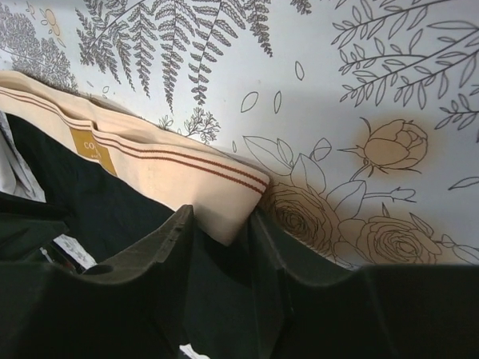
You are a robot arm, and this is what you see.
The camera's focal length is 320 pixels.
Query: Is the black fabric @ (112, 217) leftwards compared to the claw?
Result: Yes.
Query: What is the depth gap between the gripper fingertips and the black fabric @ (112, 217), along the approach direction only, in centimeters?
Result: 5.7 centimeters.
